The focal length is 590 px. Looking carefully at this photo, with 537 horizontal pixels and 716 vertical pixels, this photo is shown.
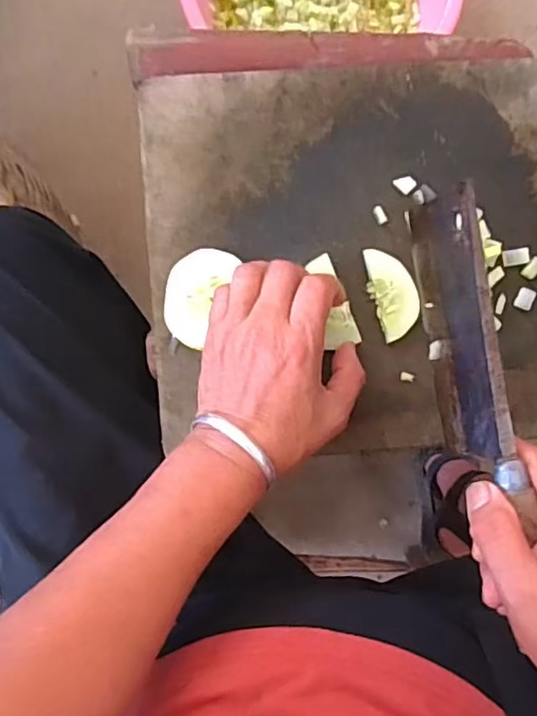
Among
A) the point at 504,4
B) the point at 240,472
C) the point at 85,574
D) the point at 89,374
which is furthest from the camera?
the point at 504,4

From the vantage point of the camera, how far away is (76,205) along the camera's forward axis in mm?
877

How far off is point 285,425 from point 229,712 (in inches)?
6.33

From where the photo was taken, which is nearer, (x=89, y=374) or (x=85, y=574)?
(x=85, y=574)

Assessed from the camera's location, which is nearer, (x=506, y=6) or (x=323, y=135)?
(x=323, y=135)

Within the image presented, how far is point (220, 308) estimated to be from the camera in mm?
379

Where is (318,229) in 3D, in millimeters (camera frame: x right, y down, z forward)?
(39, -86, 441)

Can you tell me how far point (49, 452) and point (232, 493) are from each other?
0.448 feet

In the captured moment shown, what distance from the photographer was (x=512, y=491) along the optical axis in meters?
0.289

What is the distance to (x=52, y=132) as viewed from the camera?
883 millimetres

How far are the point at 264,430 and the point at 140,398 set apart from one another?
0.380 feet

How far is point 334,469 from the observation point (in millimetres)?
791

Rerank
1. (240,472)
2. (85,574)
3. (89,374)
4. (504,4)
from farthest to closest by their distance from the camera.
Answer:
(504,4), (89,374), (240,472), (85,574)

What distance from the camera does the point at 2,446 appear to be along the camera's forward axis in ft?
1.301

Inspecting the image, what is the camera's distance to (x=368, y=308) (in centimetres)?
42.9

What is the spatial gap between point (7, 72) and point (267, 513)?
696mm

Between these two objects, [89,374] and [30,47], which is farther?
[30,47]

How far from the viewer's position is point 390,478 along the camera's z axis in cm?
77.9

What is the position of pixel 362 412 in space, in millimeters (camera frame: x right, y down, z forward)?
(70, 44, 422)

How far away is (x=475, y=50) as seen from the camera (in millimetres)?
467

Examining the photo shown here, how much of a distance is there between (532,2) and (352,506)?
72.7cm

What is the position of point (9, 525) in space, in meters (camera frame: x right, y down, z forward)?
(-0.166, 0.115, 0.395)

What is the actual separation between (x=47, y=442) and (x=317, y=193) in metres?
0.254
